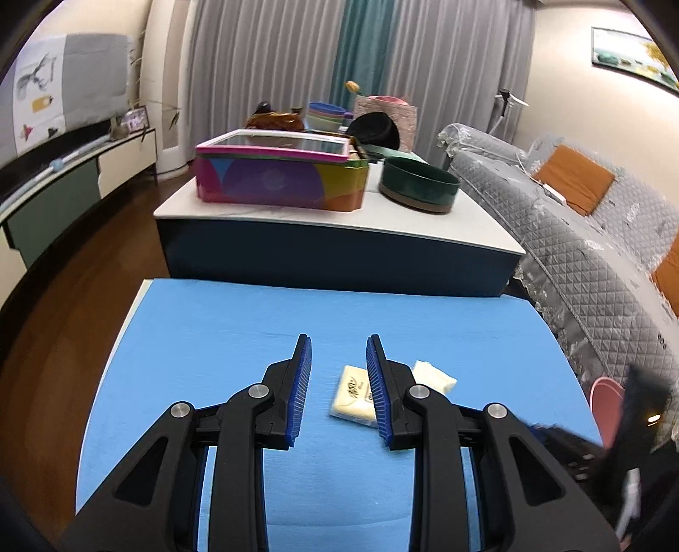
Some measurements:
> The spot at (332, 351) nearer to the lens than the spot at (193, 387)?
no
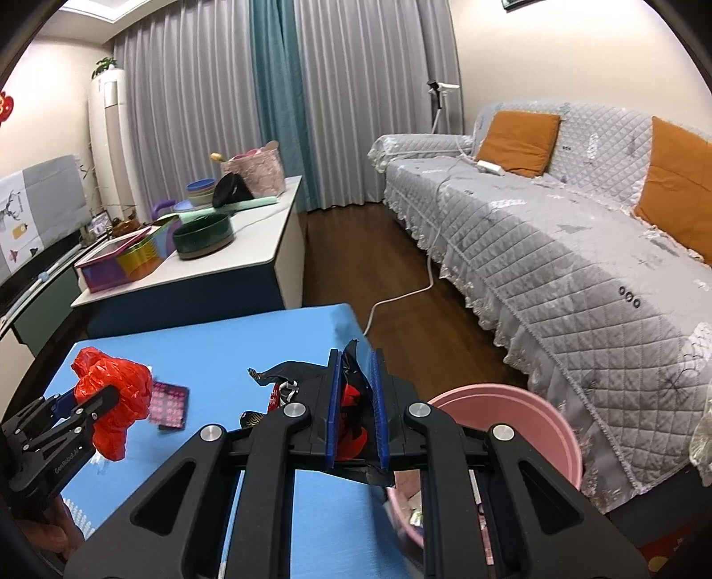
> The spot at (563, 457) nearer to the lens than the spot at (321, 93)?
yes
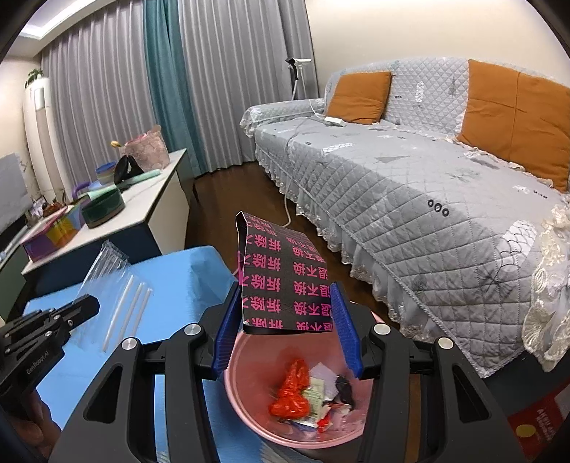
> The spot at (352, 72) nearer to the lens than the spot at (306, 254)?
no
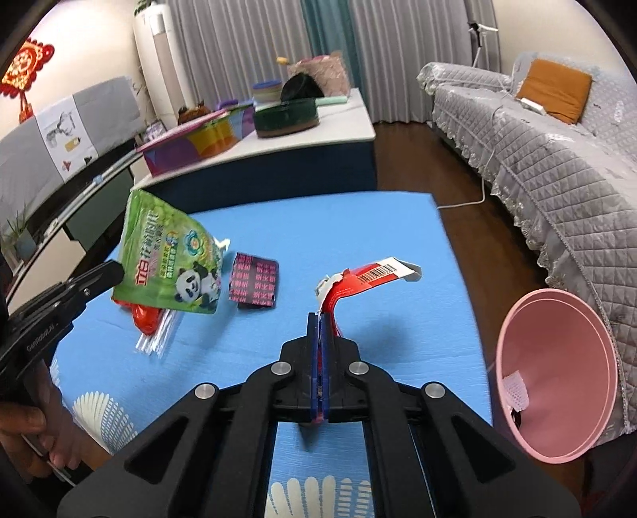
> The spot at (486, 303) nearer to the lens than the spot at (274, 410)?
no
